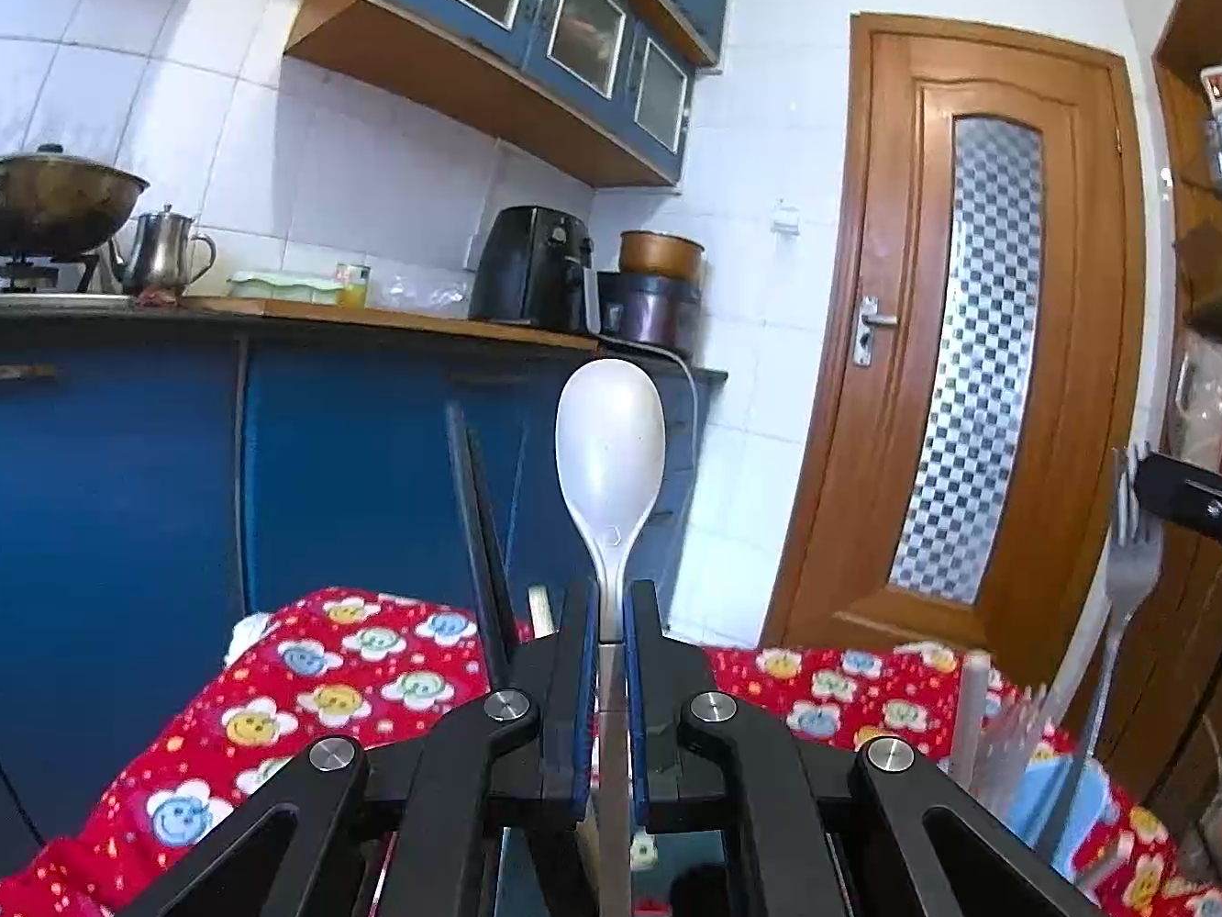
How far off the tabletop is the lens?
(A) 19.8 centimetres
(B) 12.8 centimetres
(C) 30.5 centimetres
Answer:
(A) 19.8 centimetres
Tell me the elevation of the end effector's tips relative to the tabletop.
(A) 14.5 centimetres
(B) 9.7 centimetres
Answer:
(A) 14.5 centimetres
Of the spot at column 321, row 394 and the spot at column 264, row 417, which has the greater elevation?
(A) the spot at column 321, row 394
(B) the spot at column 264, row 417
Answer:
(A) the spot at column 321, row 394
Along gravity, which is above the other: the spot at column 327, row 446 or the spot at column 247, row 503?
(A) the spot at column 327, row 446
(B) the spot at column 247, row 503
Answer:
(A) the spot at column 327, row 446
